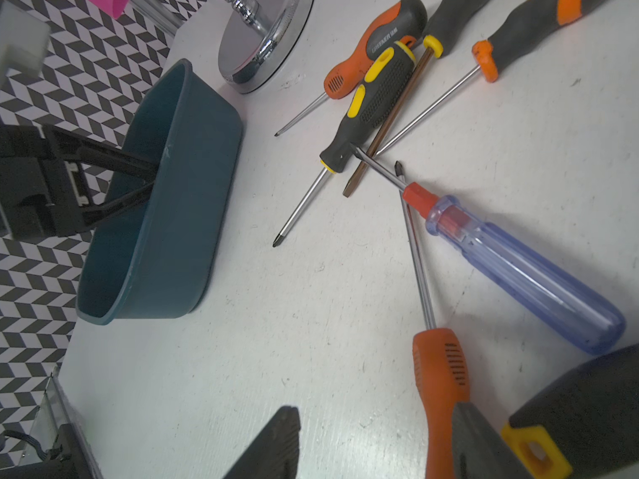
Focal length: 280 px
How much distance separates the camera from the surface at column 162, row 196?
About 24.6 cm
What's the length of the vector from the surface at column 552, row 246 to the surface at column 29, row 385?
About 76.7 cm
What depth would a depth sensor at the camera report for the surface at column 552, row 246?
About 10.2 cm
